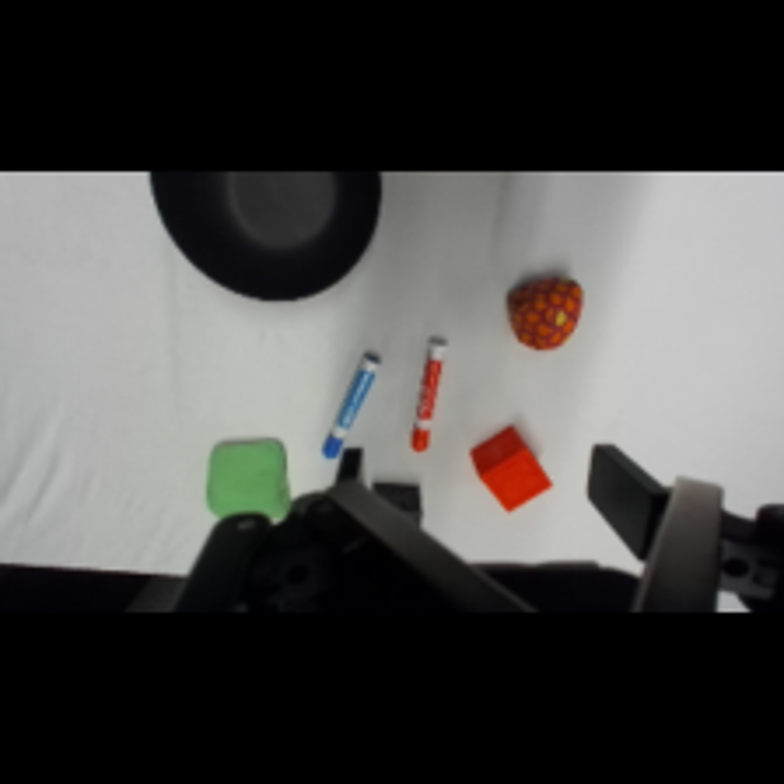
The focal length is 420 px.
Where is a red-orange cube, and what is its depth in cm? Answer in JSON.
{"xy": [509, 467], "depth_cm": 43.3}
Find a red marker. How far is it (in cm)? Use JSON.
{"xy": [428, 393], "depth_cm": 43.4}
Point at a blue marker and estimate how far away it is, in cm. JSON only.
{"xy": [351, 404], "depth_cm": 43.8}
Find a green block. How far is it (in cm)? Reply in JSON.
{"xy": [246, 477], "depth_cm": 45.3}
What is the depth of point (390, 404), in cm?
45.4
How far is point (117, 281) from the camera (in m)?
0.405
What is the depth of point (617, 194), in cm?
38.3
